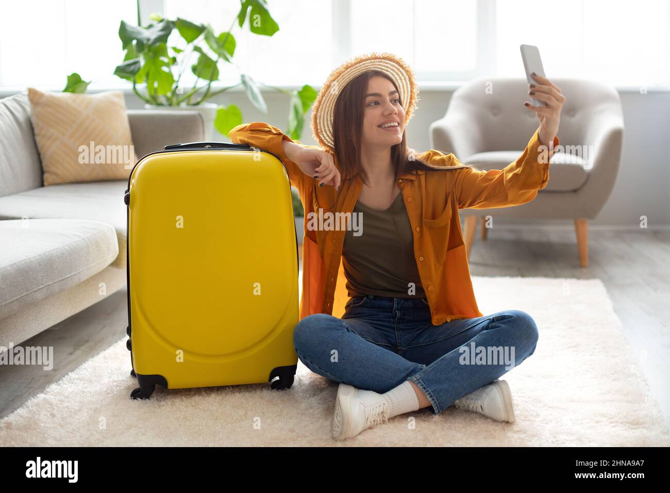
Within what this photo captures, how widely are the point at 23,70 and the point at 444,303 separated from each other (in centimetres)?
335

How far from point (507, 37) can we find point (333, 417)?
2971 mm

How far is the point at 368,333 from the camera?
63.2 inches

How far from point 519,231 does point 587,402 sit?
2.31 m

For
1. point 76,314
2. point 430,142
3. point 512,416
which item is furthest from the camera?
point 430,142

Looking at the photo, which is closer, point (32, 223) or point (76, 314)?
point (32, 223)

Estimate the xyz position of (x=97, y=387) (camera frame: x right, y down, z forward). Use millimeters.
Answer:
(-590, 350, 1704)

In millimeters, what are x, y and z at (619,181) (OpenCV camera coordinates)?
(1555, -354, 3760)

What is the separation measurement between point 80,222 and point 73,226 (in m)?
0.07

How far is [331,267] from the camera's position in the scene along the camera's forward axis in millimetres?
1687

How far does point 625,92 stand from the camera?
366 centimetres

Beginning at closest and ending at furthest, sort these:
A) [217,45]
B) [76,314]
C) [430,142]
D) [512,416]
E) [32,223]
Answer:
1. [512,416]
2. [32,223]
3. [76,314]
4. [217,45]
5. [430,142]

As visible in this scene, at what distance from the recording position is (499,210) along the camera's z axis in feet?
10.1

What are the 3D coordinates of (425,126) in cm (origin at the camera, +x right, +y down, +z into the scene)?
(50, -67, 383)

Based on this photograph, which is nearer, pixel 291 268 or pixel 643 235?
pixel 291 268

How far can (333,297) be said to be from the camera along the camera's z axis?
1715mm

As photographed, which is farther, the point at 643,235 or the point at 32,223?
the point at 643,235

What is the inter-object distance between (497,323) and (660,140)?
8.79 feet

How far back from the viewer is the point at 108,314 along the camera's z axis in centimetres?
240

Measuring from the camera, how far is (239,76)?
12.9 ft

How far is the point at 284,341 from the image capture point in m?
1.62

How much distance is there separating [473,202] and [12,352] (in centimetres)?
138

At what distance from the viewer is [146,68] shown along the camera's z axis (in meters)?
3.15
